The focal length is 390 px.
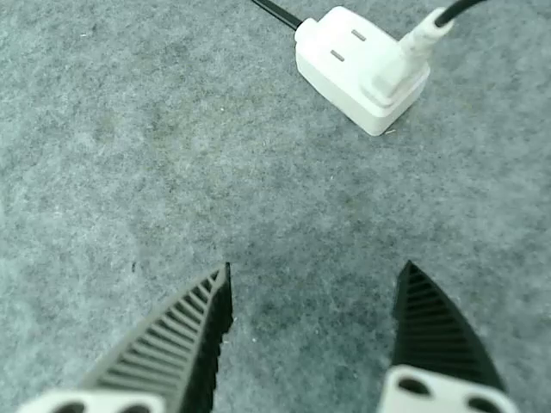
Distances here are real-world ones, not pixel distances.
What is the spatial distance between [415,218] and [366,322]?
38 mm

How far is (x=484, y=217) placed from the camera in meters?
0.128

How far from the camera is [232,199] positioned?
0.138 m

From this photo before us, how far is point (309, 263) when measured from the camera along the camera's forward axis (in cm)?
13.2

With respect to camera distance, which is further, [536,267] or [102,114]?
[102,114]

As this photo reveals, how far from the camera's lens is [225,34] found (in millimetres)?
146

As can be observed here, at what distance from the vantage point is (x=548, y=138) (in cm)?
12.9

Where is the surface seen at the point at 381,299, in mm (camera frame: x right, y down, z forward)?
(38, 32, 128)

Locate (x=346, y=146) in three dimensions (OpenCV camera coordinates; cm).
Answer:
(2.8, -1.9, 13.6)

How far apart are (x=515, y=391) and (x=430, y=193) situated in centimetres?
6.6

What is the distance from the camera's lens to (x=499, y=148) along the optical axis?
130 mm

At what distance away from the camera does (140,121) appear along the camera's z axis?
146 millimetres

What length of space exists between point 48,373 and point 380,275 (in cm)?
11.9

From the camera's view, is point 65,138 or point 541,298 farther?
point 65,138

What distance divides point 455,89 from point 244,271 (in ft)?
0.310

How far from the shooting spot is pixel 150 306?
0.441ft

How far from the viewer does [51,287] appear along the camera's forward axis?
141 mm

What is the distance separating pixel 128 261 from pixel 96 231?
1.7cm

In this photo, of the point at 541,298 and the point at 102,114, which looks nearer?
the point at 541,298

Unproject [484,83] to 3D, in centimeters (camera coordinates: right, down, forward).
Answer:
(7.4, -4.0, 13.3)

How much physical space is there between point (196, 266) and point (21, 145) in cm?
8.7
